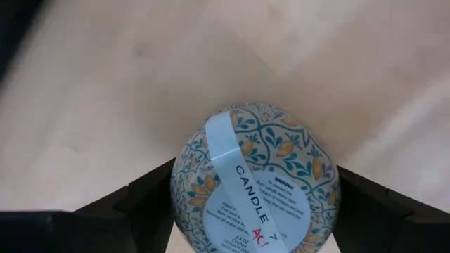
Query: What move in the plane normal to the approach direction makes the tool tip face the round patterned candle tin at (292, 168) head-on?
Result: 1.0 cm to the right, 2.0 cm up
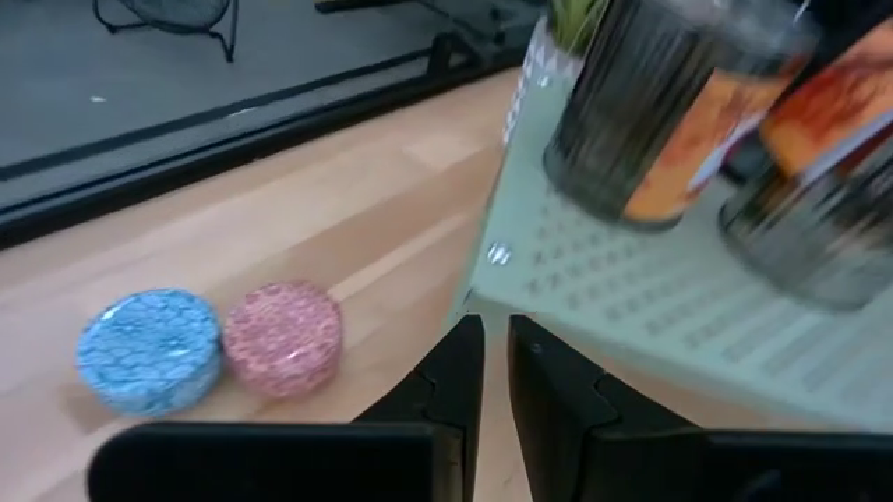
Query: What move in the plane normal to the approach direction makes the tool tip face the small blue patterned candle head-on?
Result: 16.1 cm to the left, 6.2 cm down
